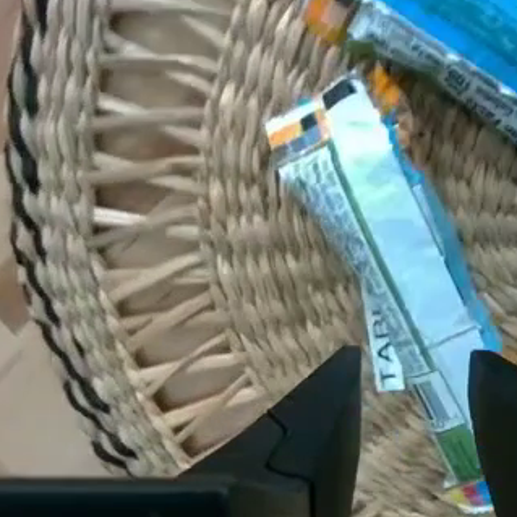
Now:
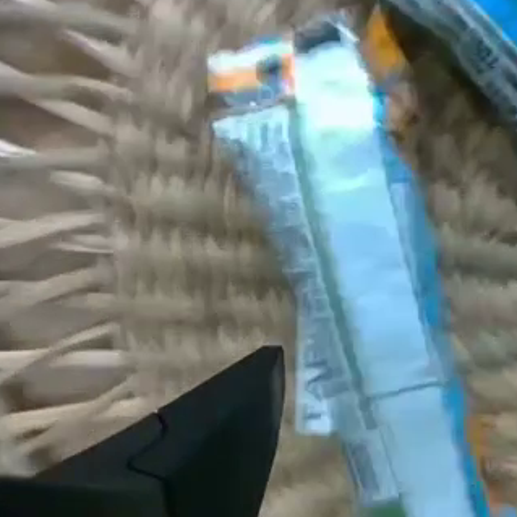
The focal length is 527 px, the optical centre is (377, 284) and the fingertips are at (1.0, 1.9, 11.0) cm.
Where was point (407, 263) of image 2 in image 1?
[436, 242]
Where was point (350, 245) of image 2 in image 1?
[390, 236]
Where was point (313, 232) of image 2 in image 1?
[363, 232]
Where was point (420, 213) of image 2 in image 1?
[437, 204]
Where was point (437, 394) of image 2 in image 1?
[477, 335]
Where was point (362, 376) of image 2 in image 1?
[418, 333]
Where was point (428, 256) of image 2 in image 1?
[451, 235]
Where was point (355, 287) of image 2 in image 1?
[400, 266]
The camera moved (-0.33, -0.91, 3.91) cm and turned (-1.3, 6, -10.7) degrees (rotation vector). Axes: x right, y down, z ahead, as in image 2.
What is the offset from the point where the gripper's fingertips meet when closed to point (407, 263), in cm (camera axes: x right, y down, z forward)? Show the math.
In image 1: (436, 242)
Lens distortion: small
With the camera's turn undone = (436, 242) rotated by (1.3, -6, 10.7) degrees = (389, 237)
Parallax in y = 237 - 263 = -26 px
Pixels from centre = 237 - 284 = -47 px
Depth = (focal length * move down - pixels from centre * move ahead) / parallax = (527 * (-0.91) - (-47) * 3.91) / (-26) = (-479.57 - (-183.77)) / (-26) = -295.8 / (-26) = 11.4 cm
Right of the camera = (x - centre x) * depth / focal length = (407 - 377) * 11.4 / 527 = 0.6 cm
Down from the camera = (y - centre y) * depth / focal length = (263 - 284) * 11.4 / 527 = -0.5 cm
From the fingertips = (right, down, depth) - fingertips = (0.6, -0.5, 11.4) - (1.0, 1.9, 11.0) = (-0.4, -2.4, 0.4) cm
Between the fingers? no
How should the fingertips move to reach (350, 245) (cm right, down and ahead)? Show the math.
In image 1: (390, 236)
Lens distortion: small
With the camera's turn undone = (390, 236) rotated by (1.3, -6, 10.7) degrees = (345, 222)
Parallax in y = 222 - 245 = -23 px
Pixels from centre = 222 - 284 = -62 px
Depth = (focal length * move down - pixels from centre * move ahead) / parallax = (527 * (-0.91) - (-62) * 3.91) / (-23) = (-479.57 - (-242.42)) / (-23) = -237.15 / (-23) = 10.3 cm
Right of the camera = (x - centre x) * depth / focal length = (350 - 377) * 10.3 / 527 = -0.5 cm
Down from the camera = (y - centre y) * depth / focal length = (245 - 284) * 10.3 / 527 = -0.8 cm
From the fingertips = (right, down, depth) - fingertips = (-0.5, -0.8, 10.3) - (1.0, 1.9, 11.0) = (-1.5, -2.7, -0.7) cm
Between the fingers? no
